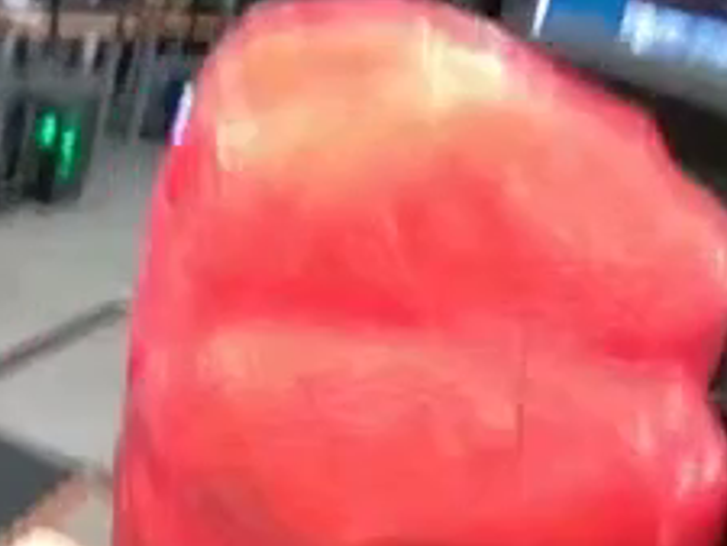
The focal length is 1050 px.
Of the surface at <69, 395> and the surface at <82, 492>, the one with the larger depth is the surface at <69, 395>.
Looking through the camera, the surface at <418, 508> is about 8cm away.
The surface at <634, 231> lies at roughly 9cm from the camera.
